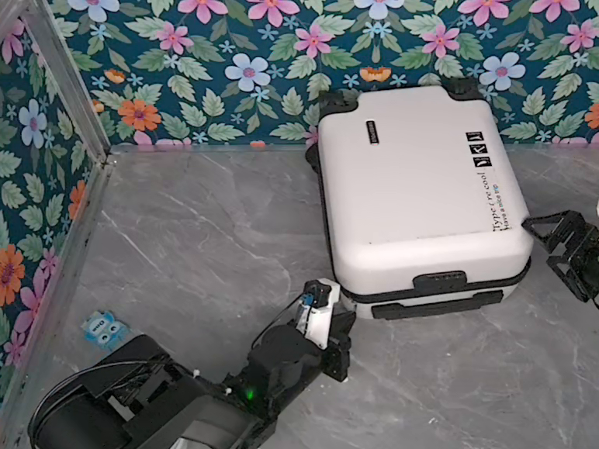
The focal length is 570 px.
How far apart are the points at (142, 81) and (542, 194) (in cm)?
83.5
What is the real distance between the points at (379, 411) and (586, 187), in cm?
63.2
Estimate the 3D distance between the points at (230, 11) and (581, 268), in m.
0.72
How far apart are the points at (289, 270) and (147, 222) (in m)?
0.30
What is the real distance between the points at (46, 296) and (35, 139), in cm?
29.1
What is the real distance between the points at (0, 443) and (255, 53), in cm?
78.1
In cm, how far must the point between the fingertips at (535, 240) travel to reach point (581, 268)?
10.6
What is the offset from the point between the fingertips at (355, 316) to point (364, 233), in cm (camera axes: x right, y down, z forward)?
1.1, -13.1, -4.8
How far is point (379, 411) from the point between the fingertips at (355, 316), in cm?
15.0
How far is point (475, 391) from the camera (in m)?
0.89
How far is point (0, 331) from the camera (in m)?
0.93
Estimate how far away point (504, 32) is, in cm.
105.1
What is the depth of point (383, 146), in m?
0.94
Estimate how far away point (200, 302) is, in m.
1.00
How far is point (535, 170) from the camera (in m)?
1.19
